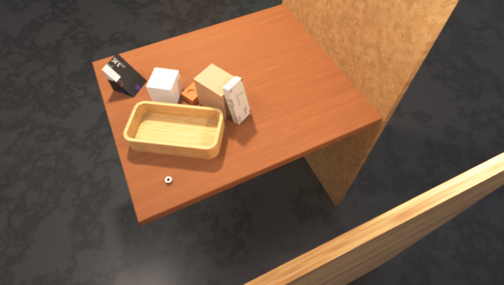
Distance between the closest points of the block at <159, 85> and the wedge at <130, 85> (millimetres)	51 millimetres
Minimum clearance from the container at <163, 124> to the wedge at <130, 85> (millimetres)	79 millimetres
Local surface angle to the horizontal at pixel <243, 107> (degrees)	76°
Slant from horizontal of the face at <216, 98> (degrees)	90°
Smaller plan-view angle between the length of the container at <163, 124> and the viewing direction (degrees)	81°
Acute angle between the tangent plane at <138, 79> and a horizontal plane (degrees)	50°
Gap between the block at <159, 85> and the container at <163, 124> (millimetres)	32 millimetres
